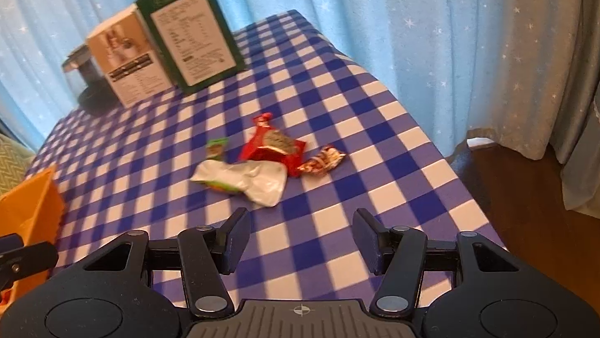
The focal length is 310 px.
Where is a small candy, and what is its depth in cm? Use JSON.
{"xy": [328, 157], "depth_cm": 31.8}
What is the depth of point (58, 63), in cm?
86.3
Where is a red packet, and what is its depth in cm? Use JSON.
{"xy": [268, 144], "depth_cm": 32.5}
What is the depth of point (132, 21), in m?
0.498
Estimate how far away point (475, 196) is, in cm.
103.0
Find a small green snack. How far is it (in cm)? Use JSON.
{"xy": [215, 146], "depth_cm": 39.1}
